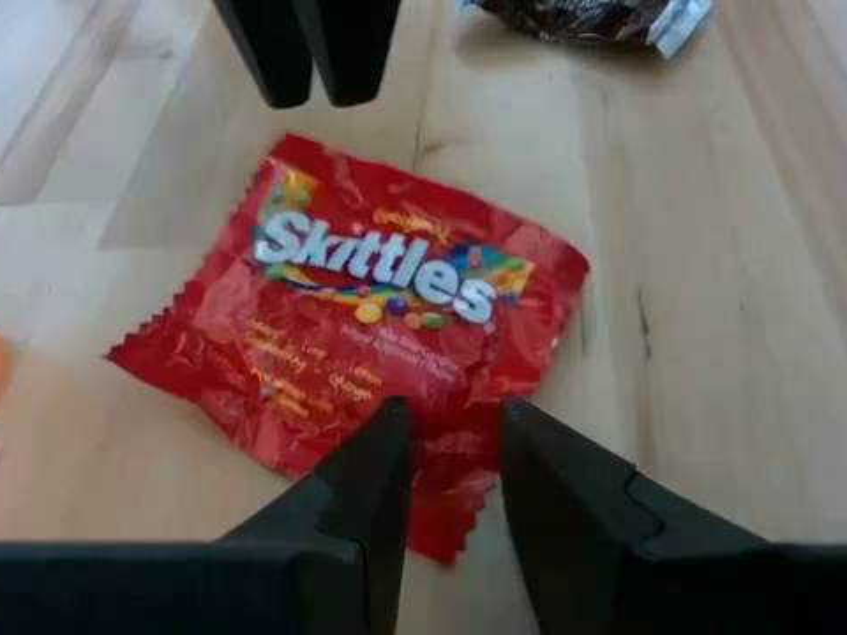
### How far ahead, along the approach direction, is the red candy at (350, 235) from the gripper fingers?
3.3 centimeters

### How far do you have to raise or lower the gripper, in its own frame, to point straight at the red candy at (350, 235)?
2.9 centimeters up

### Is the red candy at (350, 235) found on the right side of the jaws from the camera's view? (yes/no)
no

